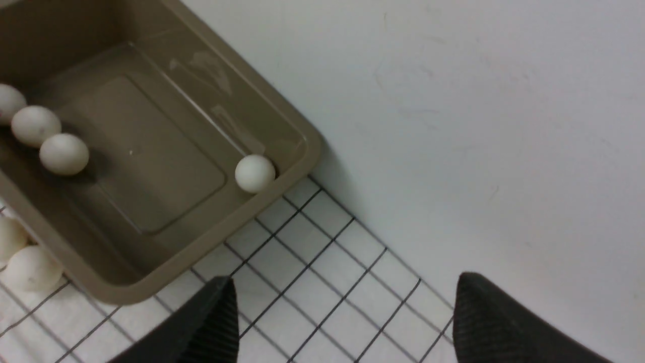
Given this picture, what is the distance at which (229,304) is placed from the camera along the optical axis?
107 millimetres

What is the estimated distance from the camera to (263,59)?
0.408 meters

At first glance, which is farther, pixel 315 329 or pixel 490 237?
pixel 315 329

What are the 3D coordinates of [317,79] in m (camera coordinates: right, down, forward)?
(-0.012, -0.089, 0.370)

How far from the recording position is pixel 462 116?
282mm

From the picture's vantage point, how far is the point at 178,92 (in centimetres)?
50.7

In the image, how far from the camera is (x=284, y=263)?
45.6 centimetres

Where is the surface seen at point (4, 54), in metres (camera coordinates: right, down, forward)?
(-0.299, -0.123, 0.415)

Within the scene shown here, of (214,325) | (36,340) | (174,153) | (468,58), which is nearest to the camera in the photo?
(214,325)

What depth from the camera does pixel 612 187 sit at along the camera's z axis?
24.2cm

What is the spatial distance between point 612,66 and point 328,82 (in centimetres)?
20.7

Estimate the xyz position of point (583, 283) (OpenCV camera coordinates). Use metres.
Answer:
(0.169, 0.063, 0.310)

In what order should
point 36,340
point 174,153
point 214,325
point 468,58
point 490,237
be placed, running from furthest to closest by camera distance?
1. point 174,153
2. point 36,340
3. point 490,237
4. point 468,58
5. point 214,325

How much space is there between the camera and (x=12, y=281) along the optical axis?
37.2cm

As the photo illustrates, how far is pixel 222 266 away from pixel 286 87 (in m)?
0.180

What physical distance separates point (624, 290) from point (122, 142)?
1.473ft

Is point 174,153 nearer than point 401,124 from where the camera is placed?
No

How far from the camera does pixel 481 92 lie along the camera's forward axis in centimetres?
25.9

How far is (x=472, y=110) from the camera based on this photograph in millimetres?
273

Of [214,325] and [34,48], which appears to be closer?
[214,325]

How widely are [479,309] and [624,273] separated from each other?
0.755 feet

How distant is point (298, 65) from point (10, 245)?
28.2cm

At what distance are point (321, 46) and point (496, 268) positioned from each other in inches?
8.79
